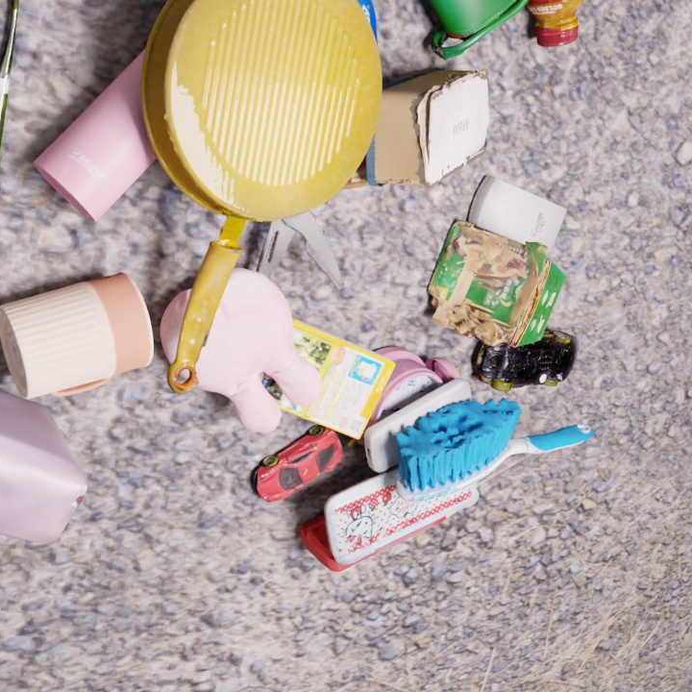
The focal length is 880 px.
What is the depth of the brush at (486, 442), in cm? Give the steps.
Edges: (403, 498), (589, 426)
True size parallel to the image plane ≈ 21.8 cm
Apparent size = √((589 - 403)² + (498 - 426)²) = 199 px
Distance from the camera = focal length × true size / apparent size = 880 × 21.8 / 199 = 96.4 cm
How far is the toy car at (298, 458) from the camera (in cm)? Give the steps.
Edges: (255, 492), (339, 436)
True size parallel to the image plane ≈ 10.8 cm
Apparent size = √((339 - 255)² + (492 - 436)²) = 101 px
Distance from the camera = focal length × true size / apparent size = 880 × 10.8 / 101 = 94.1 cm
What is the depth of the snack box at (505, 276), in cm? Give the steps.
Edges: (434, 268), (552, 311)
True size parallel to the image plane ≈ 13.7 cm
Apparent size = √((552 - 434)² + (311 - 268)²) = 126 px
Distance from the camera = focal length × true size / apparent size = 880 × 13.7 / 126 = 95.7 cm
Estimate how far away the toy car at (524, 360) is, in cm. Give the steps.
Edges: (473, 367), (576, 355)
True size parallel to the image plane ≈ 12.6 cm
Apparent size = √((576 - 473)² + (367 - 355)²) = 104 px
Distance from the camera = focal length × true size / apparent size = 880 × 12.6 / 104 = 106.6 cm
